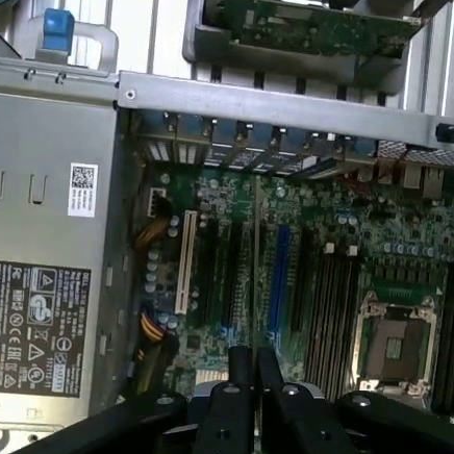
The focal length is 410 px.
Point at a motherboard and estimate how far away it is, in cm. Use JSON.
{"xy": [326, 271], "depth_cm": 36.1}
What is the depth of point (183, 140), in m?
0.240
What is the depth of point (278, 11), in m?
0.301
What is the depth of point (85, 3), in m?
0.352
